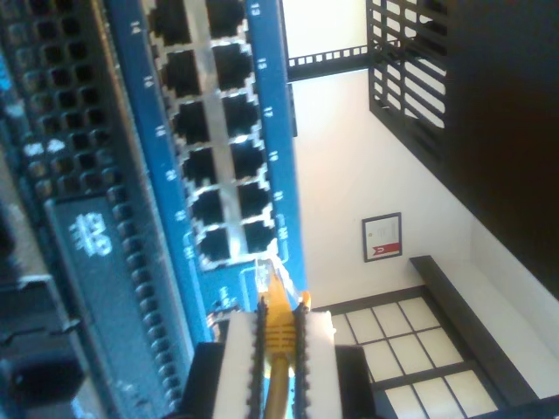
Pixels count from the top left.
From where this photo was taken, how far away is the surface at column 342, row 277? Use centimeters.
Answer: About 385.2 centimeters
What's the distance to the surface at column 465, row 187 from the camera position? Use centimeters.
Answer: About 39.5 centimeters
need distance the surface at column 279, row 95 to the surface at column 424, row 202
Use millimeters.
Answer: About 3559 millimeters
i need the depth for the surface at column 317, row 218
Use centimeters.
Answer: About 343.8 centimeters
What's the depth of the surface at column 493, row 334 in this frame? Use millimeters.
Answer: About 3393 millimeters
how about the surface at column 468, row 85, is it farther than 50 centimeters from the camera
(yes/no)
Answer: No
